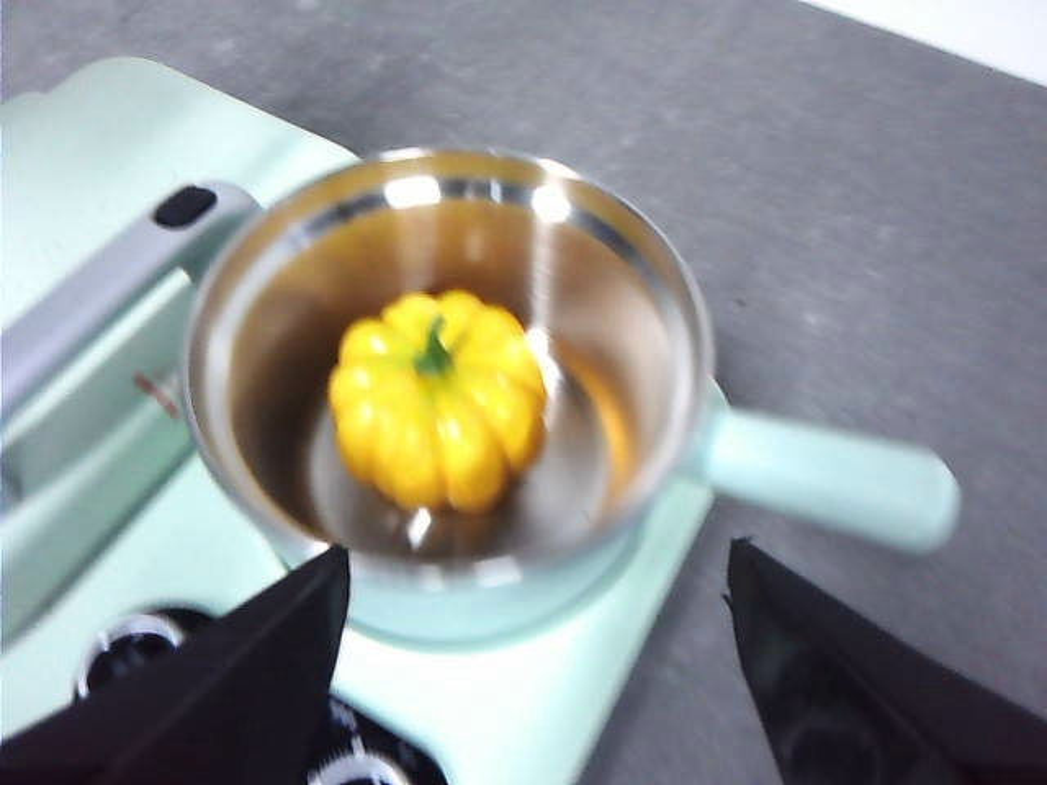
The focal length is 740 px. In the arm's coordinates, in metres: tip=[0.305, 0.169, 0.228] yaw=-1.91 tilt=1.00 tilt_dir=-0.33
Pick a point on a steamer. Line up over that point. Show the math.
Steamer: pixel (475, 596)
Spot straight below the gripper: (538, 742)
Offset right in the image ~ -0.016 m
Offset up in the image ~ 0.020 m
Image right, in the arm's axes = (cos(yaw), sin(yaw)) = (cos(-1.91), sin(-1.91)) = (-0.333, -0.943)
Image up, in the arm's axes = (-sin(yaw), cos(yaw)) = (0.943, -0.333)
Move = offset right * image right + offset up * image up = -0.016 * (-0.333, -0.943) + 0.020 * (0.943, -0.333) = (0.024, 0.008) m
New position = tip + move = (0.305, 0.169) + (0.024, 0.008) = (0.329, 0.177) m
Distance to move = sqrt(0.024**2 + 0.008**2) = 0.025 m
Already lined up (within 0.02 m)? 0.025 >= 0.02, so no
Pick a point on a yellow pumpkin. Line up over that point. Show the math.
Yellow pumpkin: pixel (437, 396)
Spot straight below the gripper: (538, 742)
Offset right in the image ~ -0.035 m
Offset up in the image ~ 0.097 m
Image right, in the arm's axes = (cos(yaw), sin(yaw)) = (cos(-1.91), sin(-1.91)) = (-0.333, -0.943)
Image up, in the arm's axes = (-sin(yaw), cos(yaw)) = (0.943, -0.333)
Move = offset right * image right + offset up * image up = -0.035 * (-0.333, -0.943) + 0.097 * (0.943, -0.333) = (0.103, 0.001) m
New position = tip + move = (0.305, 0.169) + (0.103, 0.001) = (0.408, 0.170) m
Distance to move = sqrt(0.103**2 + 0.001**2) = 0.103 m
Already lined up (within 0.02 m)? 0.103 >= 0.02, so no
